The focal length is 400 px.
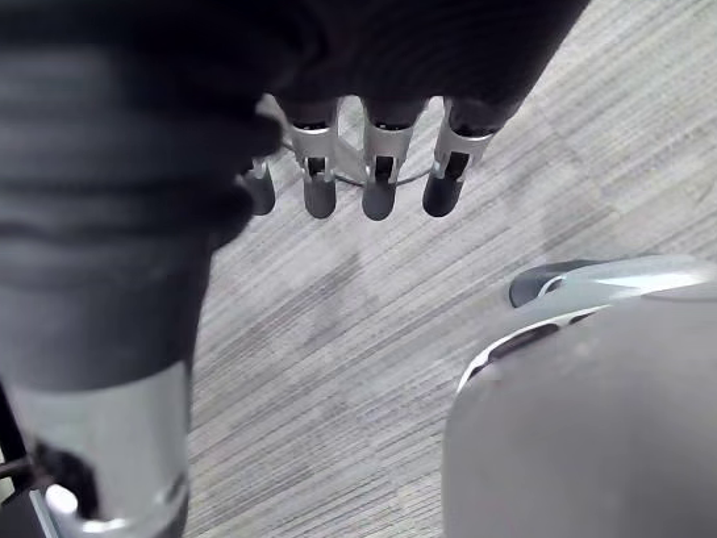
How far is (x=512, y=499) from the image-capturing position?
162mm

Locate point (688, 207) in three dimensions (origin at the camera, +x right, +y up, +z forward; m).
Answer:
(0.391, 0.072, 0.509)

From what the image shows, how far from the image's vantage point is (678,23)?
0.530 meters

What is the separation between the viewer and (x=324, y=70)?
71mm

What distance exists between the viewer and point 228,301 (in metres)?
0.719

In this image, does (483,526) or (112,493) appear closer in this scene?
(112,493)

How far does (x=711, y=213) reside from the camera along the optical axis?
50.2 centimetres

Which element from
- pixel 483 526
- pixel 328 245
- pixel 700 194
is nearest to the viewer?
pixel 483 526

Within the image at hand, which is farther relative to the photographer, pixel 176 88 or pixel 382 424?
pixel 382 424

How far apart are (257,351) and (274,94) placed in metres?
0.679

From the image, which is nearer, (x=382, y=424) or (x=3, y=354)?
(x=3, y=354)

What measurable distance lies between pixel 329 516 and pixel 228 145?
0.725 metres

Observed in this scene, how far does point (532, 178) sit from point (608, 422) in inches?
18.70

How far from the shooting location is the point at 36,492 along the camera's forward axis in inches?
25.50

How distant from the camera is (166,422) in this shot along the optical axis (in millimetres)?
65

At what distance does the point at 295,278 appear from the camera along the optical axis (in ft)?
2.226

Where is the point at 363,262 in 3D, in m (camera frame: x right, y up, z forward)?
(0.007, 0.010, 0.642)

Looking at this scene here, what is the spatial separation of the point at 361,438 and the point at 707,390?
0.553 meters

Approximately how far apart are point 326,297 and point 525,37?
0.598 m

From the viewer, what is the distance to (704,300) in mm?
177

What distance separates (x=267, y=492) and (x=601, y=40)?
0.845m

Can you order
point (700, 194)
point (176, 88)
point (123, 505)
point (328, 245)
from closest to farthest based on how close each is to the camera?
point (176, 88), point (123, 505), point (700, 194), point (328, 245)

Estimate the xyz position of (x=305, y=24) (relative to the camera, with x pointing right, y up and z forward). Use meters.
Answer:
(-0.007, 0.034, 0.057)
